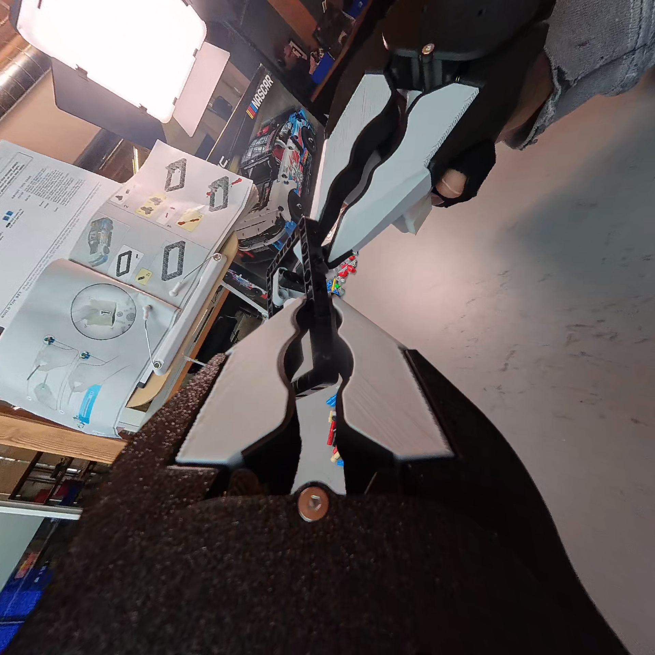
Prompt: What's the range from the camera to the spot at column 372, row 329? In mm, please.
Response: 108 millimeters

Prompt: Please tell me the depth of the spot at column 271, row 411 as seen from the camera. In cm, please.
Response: 7 centimeters

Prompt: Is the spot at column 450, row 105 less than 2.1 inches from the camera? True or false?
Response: False

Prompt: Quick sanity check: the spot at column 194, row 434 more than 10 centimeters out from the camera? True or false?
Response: False

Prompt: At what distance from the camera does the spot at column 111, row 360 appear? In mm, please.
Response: 407 millimeters

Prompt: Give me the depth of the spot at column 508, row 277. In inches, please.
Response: 8 inches

